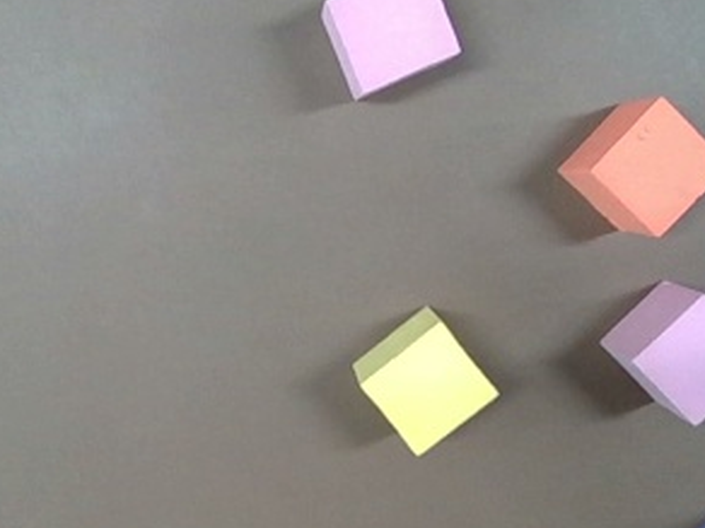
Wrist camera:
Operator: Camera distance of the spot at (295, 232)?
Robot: 62.3 centimeters
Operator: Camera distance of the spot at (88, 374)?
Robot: 62.0 centimeters
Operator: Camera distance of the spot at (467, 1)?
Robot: 61.8 centimeters
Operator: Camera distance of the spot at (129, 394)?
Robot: 62.4 centimeters
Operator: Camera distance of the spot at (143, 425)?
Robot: 62.8 centimeters
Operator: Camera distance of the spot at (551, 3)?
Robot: 62.3 centimeters
